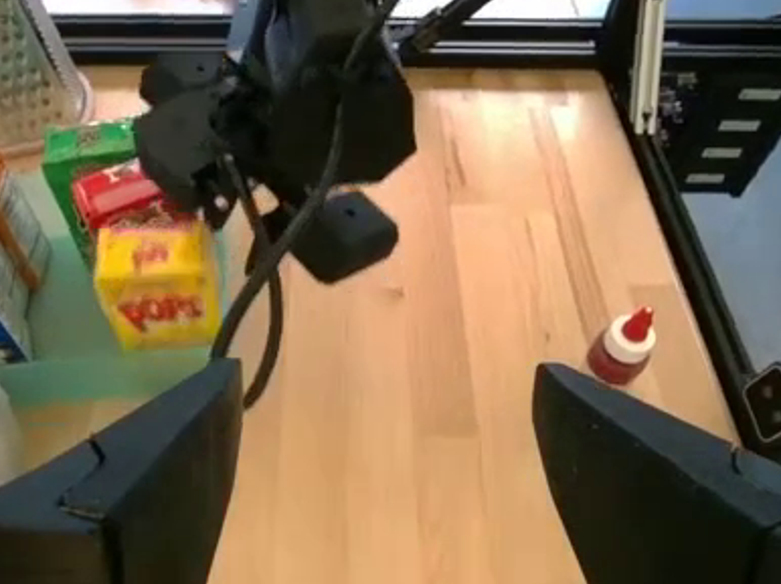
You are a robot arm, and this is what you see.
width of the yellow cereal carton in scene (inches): 3.0
